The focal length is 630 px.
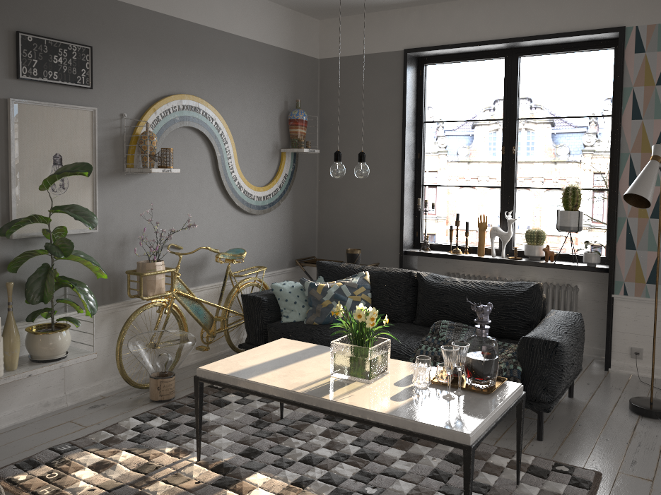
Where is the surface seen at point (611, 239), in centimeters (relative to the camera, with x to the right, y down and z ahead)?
(215, -6, 477)

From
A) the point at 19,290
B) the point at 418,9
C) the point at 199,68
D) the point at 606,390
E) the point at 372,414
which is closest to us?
the point at 372,414

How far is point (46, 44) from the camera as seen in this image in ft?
12.0

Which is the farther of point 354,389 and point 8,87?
point 8,87

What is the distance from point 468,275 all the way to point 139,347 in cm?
302

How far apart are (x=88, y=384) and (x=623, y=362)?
3.89m

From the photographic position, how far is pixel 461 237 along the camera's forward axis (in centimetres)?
3802

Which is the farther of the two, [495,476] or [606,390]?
[606,390]

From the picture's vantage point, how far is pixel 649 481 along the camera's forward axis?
315cm

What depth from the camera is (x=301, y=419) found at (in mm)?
3799

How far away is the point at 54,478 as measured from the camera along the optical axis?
306 centimetres

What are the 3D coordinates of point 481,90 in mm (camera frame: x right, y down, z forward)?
(8932, -9262, 36419)

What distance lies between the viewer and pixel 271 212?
5.64 metres

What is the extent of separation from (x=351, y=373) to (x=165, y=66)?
2733 millimetres

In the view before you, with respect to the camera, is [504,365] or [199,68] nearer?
[504,365]

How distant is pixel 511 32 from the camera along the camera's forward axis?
505 centimetres

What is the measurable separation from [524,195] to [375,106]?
3179cm

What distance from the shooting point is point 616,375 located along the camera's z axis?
4776 millimetres

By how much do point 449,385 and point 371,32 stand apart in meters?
3.95

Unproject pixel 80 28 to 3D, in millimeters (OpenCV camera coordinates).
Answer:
(-1568, -1377, 3871)

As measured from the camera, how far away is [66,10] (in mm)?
3776

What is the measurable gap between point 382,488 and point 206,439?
1.05 metres

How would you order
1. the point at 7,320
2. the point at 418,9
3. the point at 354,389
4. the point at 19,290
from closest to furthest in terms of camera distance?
1. the point at 354,389
2. the point at 7,320
3. the point at 19,290
4. the point at 418,9
